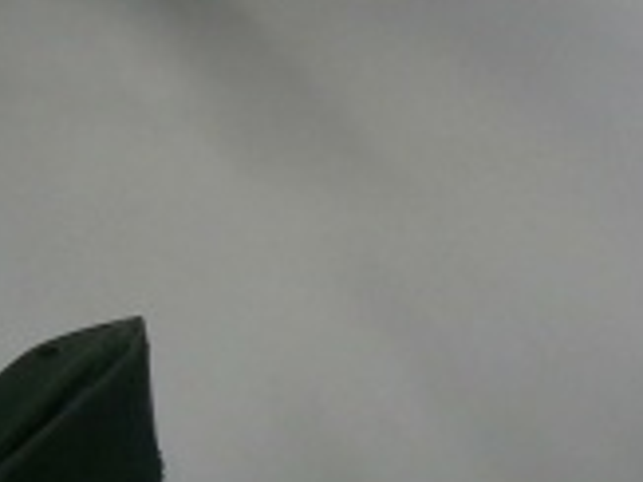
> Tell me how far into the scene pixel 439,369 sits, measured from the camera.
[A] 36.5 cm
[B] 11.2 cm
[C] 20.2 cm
[C] 20.2 cm
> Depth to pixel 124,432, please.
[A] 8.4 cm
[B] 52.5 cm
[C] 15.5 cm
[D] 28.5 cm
[A] 8.4 cm
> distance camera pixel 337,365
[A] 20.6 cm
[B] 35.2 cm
[A] 20.6 cm
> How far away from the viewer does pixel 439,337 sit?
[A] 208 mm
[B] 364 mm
[A] 208 mm
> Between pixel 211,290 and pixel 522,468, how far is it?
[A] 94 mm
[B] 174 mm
[A] 94 mm
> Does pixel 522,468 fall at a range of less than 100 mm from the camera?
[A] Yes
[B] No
[B] No
